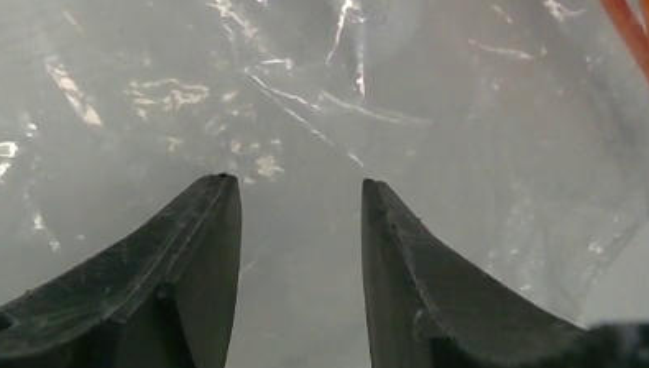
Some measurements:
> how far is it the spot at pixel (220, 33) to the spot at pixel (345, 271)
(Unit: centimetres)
8.8 centimeters.
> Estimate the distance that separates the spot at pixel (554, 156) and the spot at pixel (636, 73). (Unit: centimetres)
5.3 centimeters.
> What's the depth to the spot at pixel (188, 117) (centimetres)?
21.9 centimeters.
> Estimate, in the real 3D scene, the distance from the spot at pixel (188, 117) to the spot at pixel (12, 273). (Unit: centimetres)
6.7 centimeters.
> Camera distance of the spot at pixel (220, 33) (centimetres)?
22.2 centimeters.
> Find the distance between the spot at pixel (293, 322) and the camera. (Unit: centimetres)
23.5 centimeters.
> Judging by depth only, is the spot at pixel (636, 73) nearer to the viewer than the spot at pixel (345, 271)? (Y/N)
N.
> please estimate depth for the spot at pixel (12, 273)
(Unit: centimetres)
20.4 centimeters.
